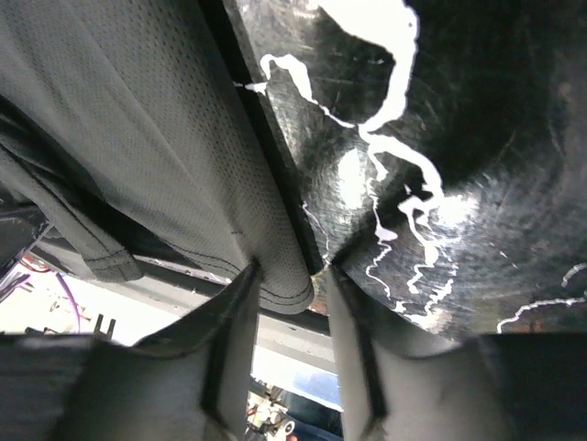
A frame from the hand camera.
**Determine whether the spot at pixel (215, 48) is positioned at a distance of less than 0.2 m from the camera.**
yep

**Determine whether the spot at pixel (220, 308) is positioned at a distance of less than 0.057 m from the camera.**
nope

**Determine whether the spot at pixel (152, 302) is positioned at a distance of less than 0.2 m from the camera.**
nope

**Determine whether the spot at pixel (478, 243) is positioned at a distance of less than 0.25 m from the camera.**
yep

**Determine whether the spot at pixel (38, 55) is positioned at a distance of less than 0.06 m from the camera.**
nope

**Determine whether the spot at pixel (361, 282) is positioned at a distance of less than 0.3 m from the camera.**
yep

